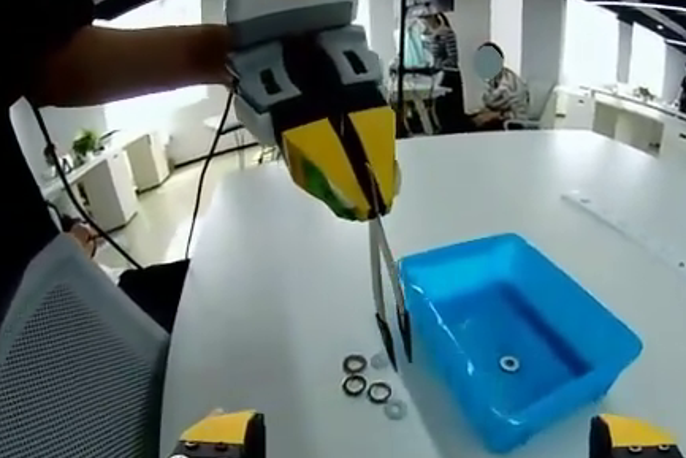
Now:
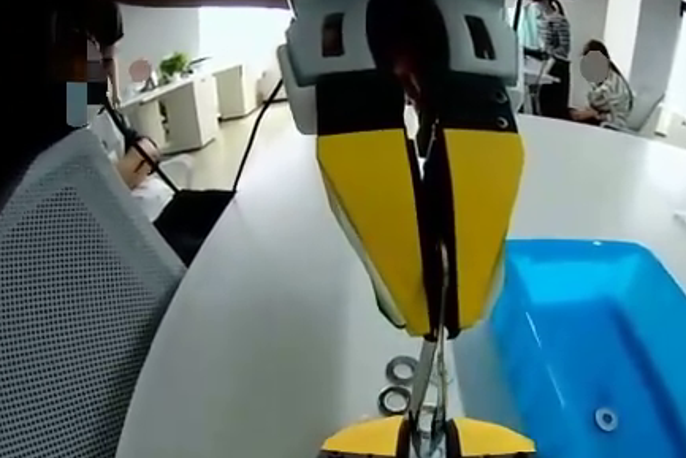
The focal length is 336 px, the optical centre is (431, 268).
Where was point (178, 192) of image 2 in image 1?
[123, 273]
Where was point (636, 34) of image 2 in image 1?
[521, 26]
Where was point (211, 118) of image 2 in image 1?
[129, 192]
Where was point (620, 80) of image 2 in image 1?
[514, 76]
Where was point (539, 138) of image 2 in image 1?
[430, 156]
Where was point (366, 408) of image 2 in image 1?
[333, 395]
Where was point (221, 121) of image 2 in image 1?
[138, 193]
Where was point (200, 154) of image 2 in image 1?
[127, 230]
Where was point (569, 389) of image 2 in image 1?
[475, 349]
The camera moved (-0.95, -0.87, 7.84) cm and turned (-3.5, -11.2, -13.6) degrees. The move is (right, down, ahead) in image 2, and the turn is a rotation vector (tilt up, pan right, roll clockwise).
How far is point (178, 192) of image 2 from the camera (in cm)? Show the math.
Same point in image 1: (123, 273)
Lens distortion: too large to triangulate
Estimated depth ≈ 68.0 cm
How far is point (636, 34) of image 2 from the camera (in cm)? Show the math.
Same point in image 1: (521, 26)
Lens distortion: too large to triangulate
Estimated depth ≈ 259.4 cm
